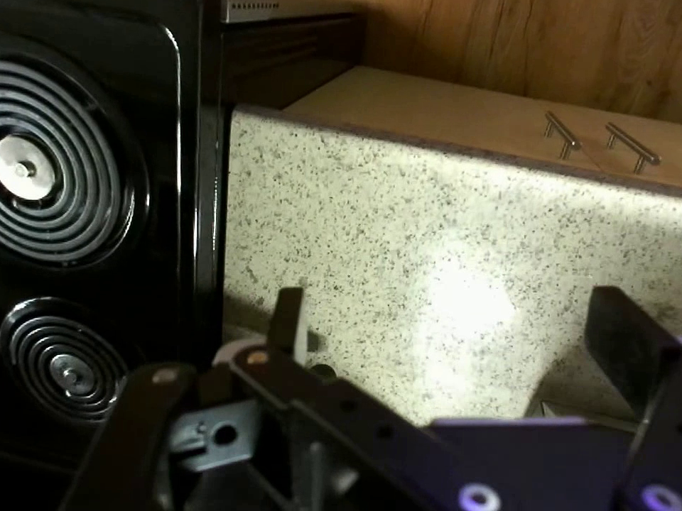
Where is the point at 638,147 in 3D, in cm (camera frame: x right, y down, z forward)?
(38.1, -13.8, 66.0)

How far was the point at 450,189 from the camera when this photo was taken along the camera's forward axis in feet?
1.603

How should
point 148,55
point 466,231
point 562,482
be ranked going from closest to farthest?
1. point 562,482
2. point 148,55
3. point 466,231

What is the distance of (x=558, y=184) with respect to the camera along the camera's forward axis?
469 mm

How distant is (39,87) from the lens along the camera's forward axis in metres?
0.452

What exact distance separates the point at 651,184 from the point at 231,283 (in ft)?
1.418

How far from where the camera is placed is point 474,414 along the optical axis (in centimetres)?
59.7

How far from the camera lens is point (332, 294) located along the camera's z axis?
0.562 metres

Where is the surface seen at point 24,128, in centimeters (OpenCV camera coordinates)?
(-28.5, -11.4, 47.8)

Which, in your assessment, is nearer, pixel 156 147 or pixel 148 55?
pixel 148 55

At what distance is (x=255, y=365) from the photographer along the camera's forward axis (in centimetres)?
11.2

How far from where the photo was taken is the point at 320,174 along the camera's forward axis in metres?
0.506

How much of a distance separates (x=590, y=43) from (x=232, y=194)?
1038 mm

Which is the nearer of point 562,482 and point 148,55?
point 562,482

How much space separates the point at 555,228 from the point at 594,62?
0.917 metres

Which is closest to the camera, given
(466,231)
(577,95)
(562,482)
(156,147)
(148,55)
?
(562,482)

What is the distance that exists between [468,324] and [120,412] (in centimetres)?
48.6

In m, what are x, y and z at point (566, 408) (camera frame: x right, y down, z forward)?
(0.239, 0.162, 0.547)

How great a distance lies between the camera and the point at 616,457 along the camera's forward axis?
8.6 centimetres

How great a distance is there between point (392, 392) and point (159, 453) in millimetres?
541

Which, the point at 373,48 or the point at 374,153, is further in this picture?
the point at 373,48

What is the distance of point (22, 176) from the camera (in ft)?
1.614

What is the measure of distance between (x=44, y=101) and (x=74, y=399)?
345 millimetres
